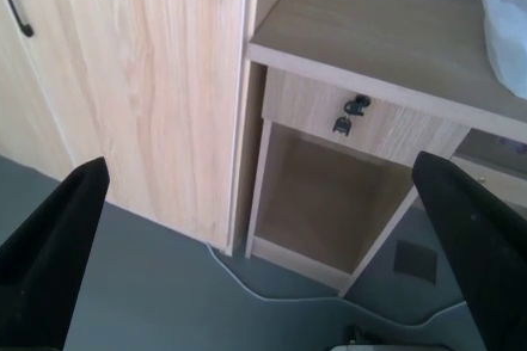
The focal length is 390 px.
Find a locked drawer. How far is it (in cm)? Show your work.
Pixel: (363, 123)
Endpoints: (265, 91), (452, 151)
Apparent size = √((452 − 265)² + (151 − 91)²) = 196 px
Actual size ≈ 29.1 cm
Depth = focal length × actual size ÷ apparent size = 390 × 29.1 ÷ 196 = 57.9 cm
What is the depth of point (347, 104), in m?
0.564
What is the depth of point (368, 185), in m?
1.132
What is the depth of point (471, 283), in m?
0.101
